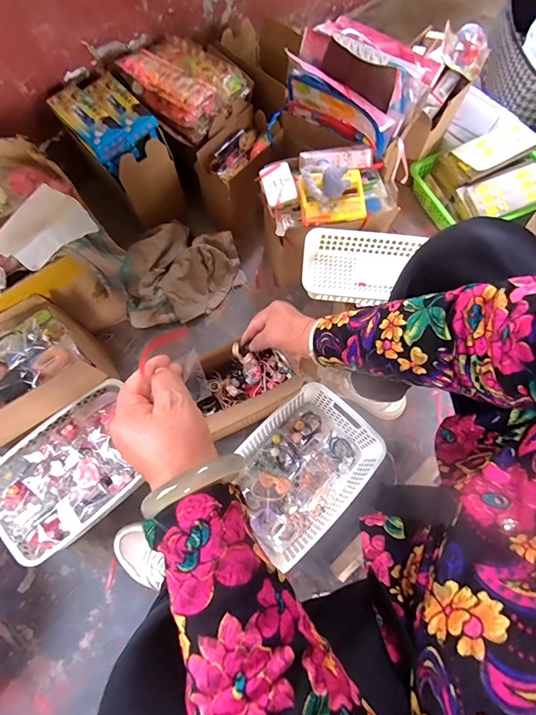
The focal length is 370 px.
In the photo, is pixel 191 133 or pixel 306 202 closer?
pixel 306 202

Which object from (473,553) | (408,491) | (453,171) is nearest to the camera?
(473,553)

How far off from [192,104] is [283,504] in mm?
819

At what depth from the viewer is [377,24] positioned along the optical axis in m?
1.35

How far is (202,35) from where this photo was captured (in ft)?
3.15

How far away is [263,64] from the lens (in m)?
1.00

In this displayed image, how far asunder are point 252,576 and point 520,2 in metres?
1.56

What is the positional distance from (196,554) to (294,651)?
0.269 feet

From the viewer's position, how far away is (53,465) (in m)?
0.66

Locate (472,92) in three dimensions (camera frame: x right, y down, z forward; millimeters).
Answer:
(559, -723, 1023)

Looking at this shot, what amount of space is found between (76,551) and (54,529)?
108mm

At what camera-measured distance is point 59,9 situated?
726mm

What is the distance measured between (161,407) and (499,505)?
9.20 inches

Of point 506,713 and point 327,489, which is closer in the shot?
point 506,713

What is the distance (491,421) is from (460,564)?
0.19 metres

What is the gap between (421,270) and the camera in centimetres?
42.5

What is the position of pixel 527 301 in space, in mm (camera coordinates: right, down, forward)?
(189, -41, 273)

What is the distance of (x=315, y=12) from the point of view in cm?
117.7

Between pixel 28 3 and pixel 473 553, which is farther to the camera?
pixel 28 3

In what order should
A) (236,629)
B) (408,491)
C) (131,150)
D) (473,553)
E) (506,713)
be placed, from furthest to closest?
1. (131,150)
2. (408,491)
3. (473,553)
4. (236,629)
5. (506,713)

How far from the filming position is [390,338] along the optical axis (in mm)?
377

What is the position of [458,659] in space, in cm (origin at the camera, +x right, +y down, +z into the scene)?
(10.2, 16.2, 20.1)

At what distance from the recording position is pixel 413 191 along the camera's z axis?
990 millimetres
